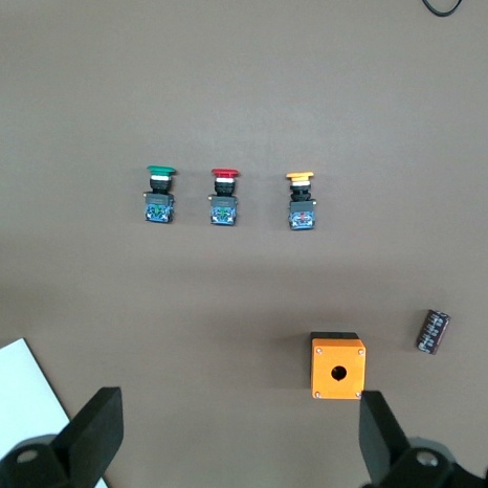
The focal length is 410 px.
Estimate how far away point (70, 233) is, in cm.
61.0
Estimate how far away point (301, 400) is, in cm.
64.2
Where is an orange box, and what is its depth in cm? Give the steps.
Location: (337, 353)
Edge pixels: (338, 333), (338, 398)
Apparent size = 398 - 333 = 65 px
True size ≈ 9.2 cm
Depth = focal length * true size / apparent size = 410 * 9.2 / 65 = 58.0 cm
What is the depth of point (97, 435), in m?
0.128
